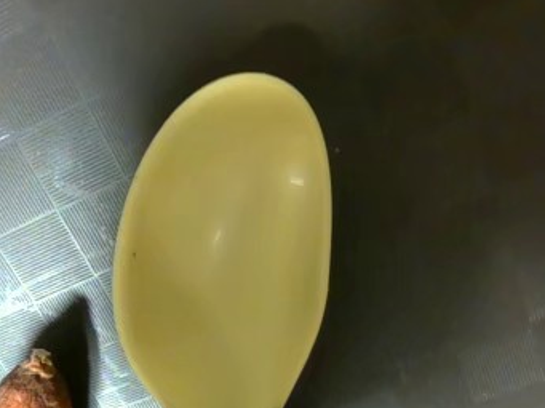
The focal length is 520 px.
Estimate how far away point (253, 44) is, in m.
0.071
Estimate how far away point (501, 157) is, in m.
0.075
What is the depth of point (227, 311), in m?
0.080
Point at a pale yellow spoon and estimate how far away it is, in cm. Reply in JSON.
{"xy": [221, 261], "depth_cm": 7.8}
